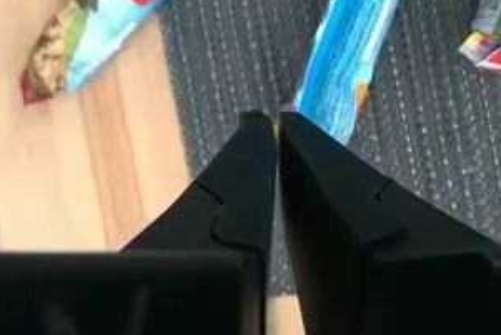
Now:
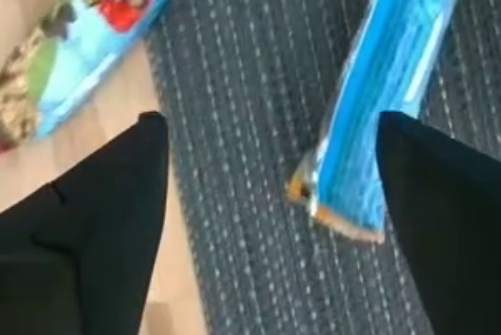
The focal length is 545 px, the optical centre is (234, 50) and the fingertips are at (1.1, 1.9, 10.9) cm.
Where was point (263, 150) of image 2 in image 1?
[252, 103]
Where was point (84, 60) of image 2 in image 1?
[110, 28]
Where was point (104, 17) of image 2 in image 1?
out of view
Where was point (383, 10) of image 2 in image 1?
out of view
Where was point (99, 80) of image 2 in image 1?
[120, 45]
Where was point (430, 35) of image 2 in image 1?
[380, 12]
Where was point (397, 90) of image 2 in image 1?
[355, 53]
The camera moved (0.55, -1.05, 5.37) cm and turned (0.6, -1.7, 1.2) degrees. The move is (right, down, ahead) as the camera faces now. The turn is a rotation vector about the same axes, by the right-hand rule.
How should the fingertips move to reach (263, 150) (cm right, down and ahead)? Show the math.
Same point in image 1: (252, 103)
Lens distortion: small
Corrected for the turn = (252, 103) rotated by (-0.6, 1.7, -1.2) degrees = (269, 108)
Shift in y = 108 - 150 = -42 px
Pixels from centre = 108 - 50 = 58 px
Depth = (focal length * move down - pixels from centre * move ahead) / shift = (545 * (-1.05) - 58 * 5.37) / (-42) = (-572.25 - 311.46) / (-42) = -883.71 / (-42) = 21.0 cm
Right of the camera = (x - centre x) * depth / focal length = (263 - 234) * 21.0 / 545 = 1.1 cm
Down from the camera = (y - centre y) * depth / focal length = (150 - 50) * 21.0 / 545 = 3.9 cm
From the fingertips = (right, down, depth) - fingertips = (1.1, 3.9, 21.0) - (1.1, 1.9, 10.9) = (0.0, 2.0, 10.1) cm
If I closed now, would that point be between the fingertips? no
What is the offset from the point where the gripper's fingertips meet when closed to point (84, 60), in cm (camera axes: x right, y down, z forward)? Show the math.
Same point in image 1: (110, 28)
Lens distortion: small
Corrected for the turn = (110, 28) rotated by (-0.6, 1.7, -1.2) degrees = (127, 36)
Shift in x = 127 - 84 = 43 px
Pixels from centre = 127 - 234 = -107 px
Depth = (focal length * move right - pixels from centre * move ahead) / shift = (545 * 0.55 - (-107) * 5.37) / 43 = (299.75 - (-574.59)) / 43 = 874.34 / 43 = 20.3 cm
Right of the camera = (x - centre x) * depth / focal length = (84 - 234) * 20.3 / 545 = -5.6 cm
Down from the camera = (y - centre y) * depth / focal length = (60 - 50) * 20.3 / 545 = 0.4 cm
From the fingertips = (right, down, depth) - fingertips = (-5.6, 0.4, 20.3) - (1.1, 1.9, 10.9) = (-6.7, -1.5, 9.4) cm
If I closed now, would that point be between the fingertips? no
